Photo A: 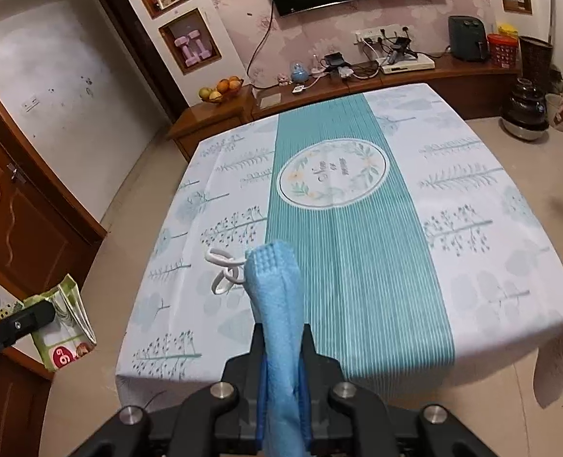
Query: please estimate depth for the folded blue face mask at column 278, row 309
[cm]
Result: 10.5
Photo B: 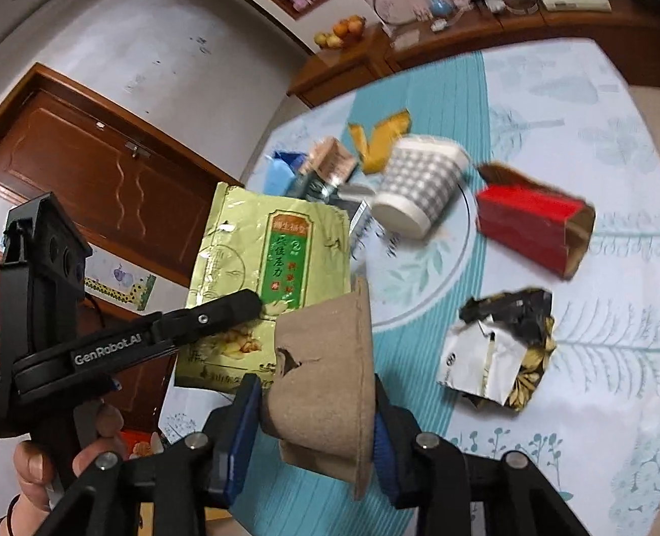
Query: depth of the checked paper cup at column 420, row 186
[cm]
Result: 23.8
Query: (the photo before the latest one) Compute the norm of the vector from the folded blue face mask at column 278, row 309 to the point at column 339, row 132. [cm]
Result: 55.8
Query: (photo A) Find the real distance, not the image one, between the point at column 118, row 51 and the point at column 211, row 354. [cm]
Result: 352.6
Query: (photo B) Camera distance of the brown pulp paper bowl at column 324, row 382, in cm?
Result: 10.4
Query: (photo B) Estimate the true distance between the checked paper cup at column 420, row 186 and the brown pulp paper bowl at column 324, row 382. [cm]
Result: 18.8
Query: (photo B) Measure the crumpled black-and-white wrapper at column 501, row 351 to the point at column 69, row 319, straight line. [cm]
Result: 24.8
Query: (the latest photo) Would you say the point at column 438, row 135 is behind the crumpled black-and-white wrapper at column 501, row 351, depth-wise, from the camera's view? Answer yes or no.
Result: yes
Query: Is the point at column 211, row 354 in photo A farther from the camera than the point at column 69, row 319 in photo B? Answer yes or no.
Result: yes
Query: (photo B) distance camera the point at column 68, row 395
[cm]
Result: 9.5
